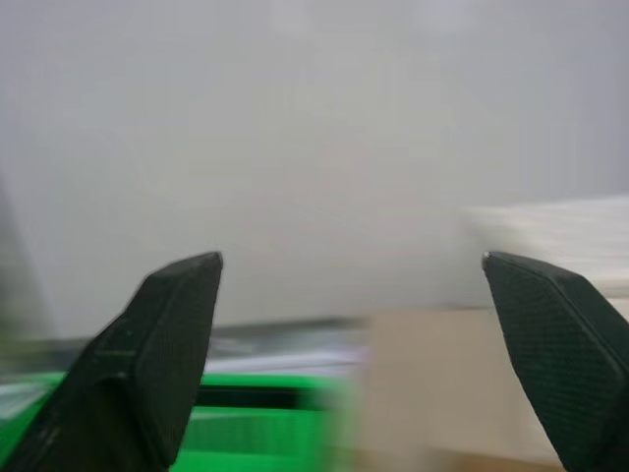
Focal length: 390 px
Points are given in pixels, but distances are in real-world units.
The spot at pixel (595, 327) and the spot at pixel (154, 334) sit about 7.3cm from each other.
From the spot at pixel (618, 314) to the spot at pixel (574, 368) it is 1.3cm.
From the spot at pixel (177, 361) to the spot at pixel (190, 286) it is 1.5cm.
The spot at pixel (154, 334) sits 6.3cm from the camera.
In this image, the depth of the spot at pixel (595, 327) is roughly 6.4cm.
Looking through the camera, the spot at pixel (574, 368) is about 6.6cm away.
